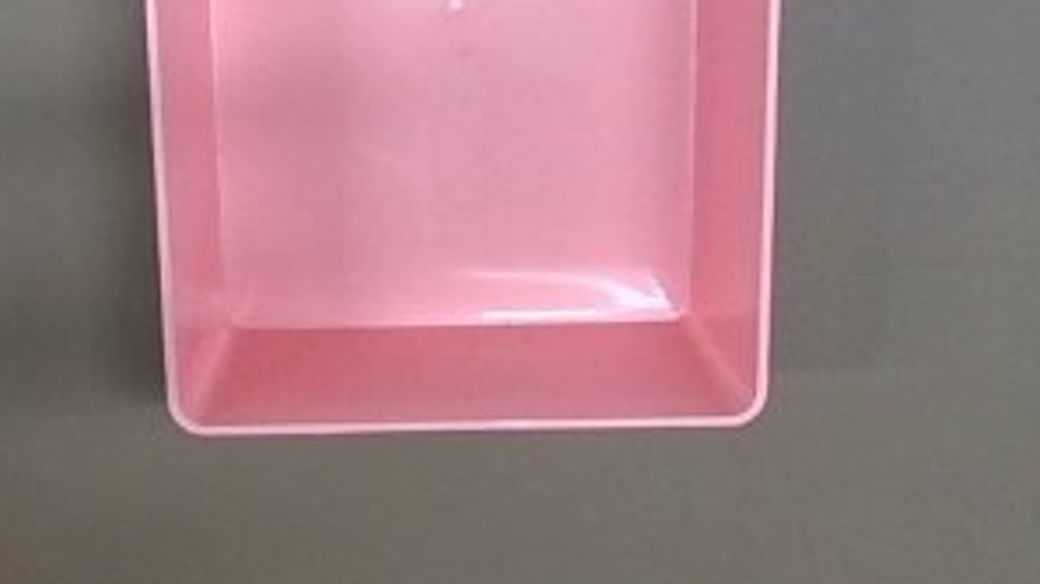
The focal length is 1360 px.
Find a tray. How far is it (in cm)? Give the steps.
Position in the image: (460, 396)
Opposite edges: (150, 21), (780, 5)
Apparent span = √((780 − 150)² + (21 − 5)²) = 630 px
Physical span ≈ 24.5 cm
Depth = focal length × physical span ÷ apparent span = 1360 × 24.5 ÷ 630 = 52.9 cm
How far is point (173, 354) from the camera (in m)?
0.548
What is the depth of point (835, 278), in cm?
63.5
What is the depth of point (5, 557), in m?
0.673
